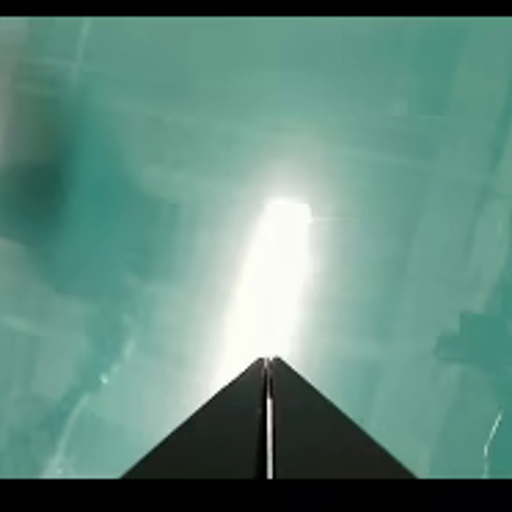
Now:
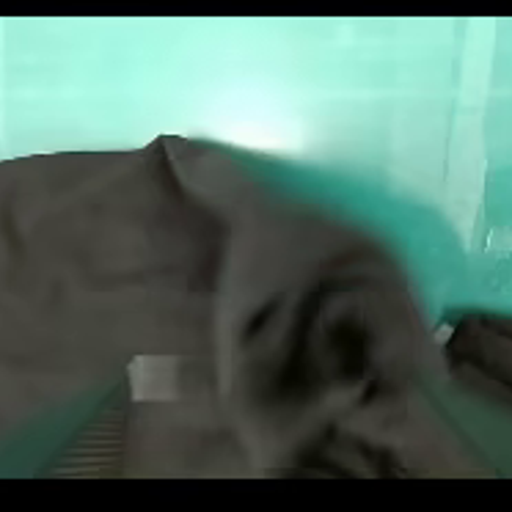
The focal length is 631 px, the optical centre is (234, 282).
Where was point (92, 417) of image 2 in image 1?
on the gripper
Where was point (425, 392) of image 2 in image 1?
on the gripper
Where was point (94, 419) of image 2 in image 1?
on the gripper
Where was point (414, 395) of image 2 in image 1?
on the gripper
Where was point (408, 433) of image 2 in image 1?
on the gripper
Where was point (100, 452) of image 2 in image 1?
on the gripper
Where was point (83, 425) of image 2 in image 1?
on the gripper
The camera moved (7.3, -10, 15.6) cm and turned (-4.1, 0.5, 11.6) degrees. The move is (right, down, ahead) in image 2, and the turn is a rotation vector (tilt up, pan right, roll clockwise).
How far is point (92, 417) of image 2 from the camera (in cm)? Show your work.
Match in image 1: it moves with the camera, so can't triangulate
Depth ≈ 13.0 cm
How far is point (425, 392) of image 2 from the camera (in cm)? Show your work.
Match in image 1: it moves with the camera, so can't triangulate
Depth ≈ 14.0 cm
